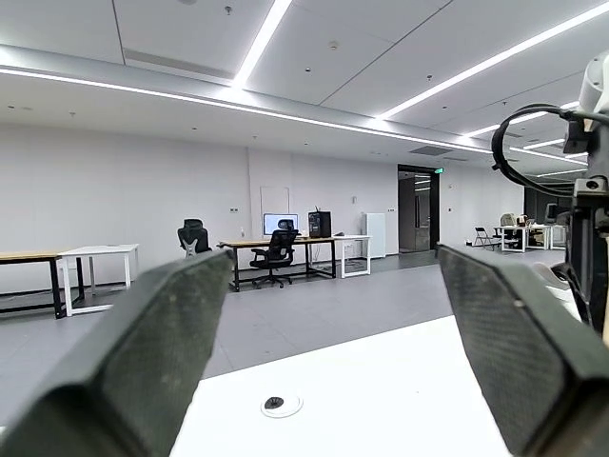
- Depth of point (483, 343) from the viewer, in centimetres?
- 7.4 centimetres
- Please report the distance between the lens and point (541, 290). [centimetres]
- 6.3 centimetres
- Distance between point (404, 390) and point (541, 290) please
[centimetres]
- 44.7 centimetres
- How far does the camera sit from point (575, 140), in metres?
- 0.219 metres
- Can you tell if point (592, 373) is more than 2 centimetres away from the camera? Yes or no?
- yes
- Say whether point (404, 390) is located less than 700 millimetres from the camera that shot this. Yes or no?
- yes
